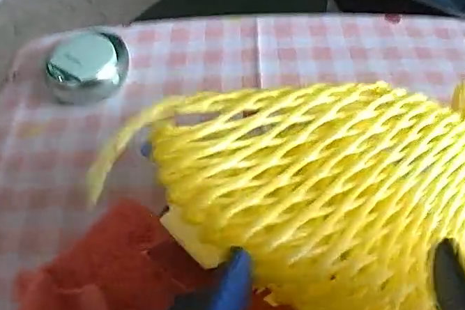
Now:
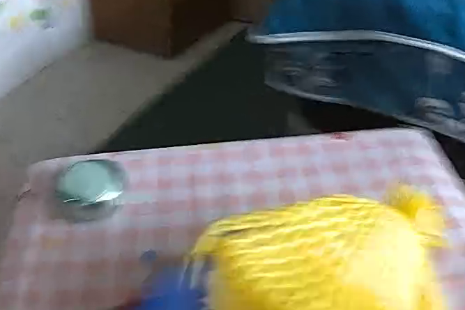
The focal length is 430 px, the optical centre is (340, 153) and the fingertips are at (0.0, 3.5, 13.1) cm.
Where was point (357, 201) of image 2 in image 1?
[411, 93]
